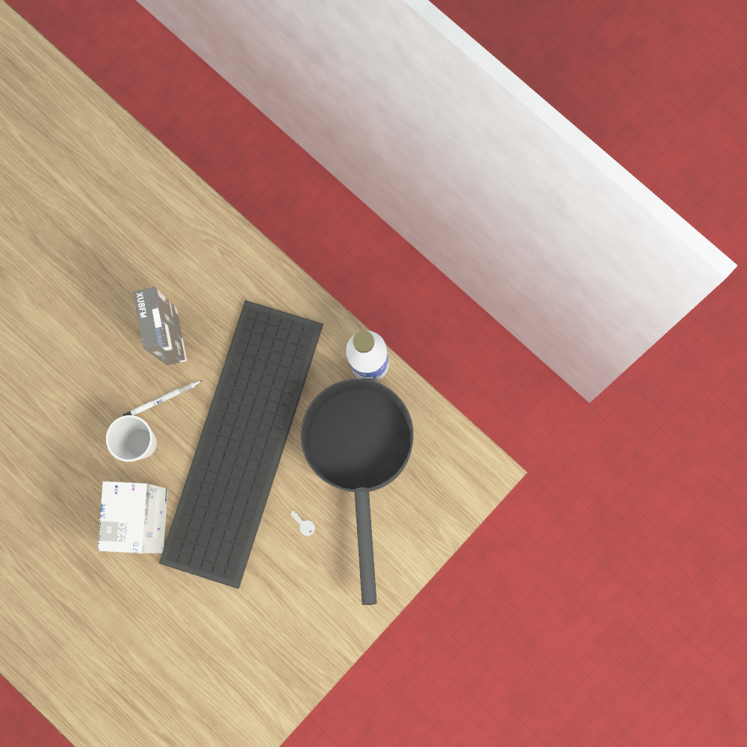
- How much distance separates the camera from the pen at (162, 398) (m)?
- 2.12 meters.
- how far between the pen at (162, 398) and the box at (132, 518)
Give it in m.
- 0.25 meters.
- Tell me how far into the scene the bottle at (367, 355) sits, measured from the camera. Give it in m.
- 1.94 meters.
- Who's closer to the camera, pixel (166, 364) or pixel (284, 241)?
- Pixel (166, 364).
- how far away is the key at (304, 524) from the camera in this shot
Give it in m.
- 2.09 meters.
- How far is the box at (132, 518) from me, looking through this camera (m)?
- 1.95 meters.
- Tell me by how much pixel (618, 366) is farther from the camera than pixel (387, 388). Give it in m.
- 0.31 meters.
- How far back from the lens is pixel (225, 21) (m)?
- 2.45 meters.
